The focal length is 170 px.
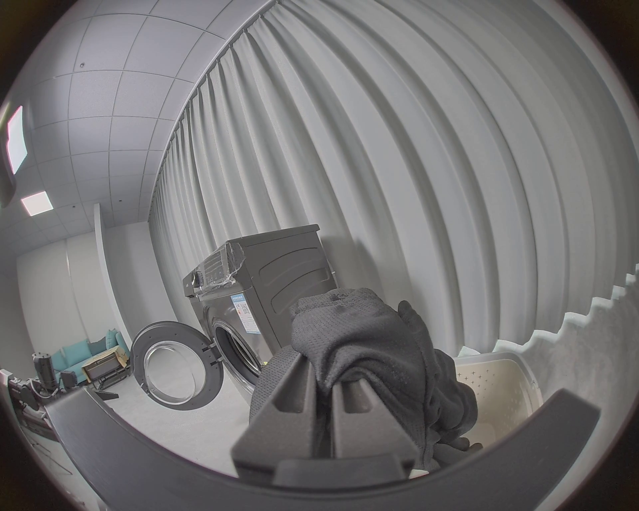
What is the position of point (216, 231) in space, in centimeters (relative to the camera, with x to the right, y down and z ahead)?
(-88.4, -20.4, 132.9)

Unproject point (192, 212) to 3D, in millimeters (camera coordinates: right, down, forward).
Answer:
(-1334, -446, 1527)

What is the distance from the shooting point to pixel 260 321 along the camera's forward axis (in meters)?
0.389

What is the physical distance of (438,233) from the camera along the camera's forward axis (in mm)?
597

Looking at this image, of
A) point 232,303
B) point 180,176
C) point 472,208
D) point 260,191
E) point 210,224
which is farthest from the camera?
point 180,176

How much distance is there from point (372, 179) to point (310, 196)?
0.303 metres

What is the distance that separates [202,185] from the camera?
4.318ft

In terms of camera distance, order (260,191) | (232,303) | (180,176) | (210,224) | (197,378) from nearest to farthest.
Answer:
(232,303) → (197,378) → (260,191) → (210,224) → (180,176)

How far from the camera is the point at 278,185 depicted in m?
0.911

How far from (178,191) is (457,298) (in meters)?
2.719

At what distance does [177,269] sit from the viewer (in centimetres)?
219.0

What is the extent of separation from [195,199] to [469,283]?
2079mm

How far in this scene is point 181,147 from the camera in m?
1.500

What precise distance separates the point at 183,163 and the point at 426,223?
233.6 cm

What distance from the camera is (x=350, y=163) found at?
0.702 metres

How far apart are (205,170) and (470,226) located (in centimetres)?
188.1

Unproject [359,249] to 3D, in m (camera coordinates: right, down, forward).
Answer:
(0.189, -0.030, 0.815)

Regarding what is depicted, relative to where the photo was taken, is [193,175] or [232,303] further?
[193,175]

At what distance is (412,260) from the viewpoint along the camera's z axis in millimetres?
716

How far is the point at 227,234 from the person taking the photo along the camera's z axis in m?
1.242

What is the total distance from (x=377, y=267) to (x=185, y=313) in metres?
3.382

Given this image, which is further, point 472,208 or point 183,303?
point 183,303
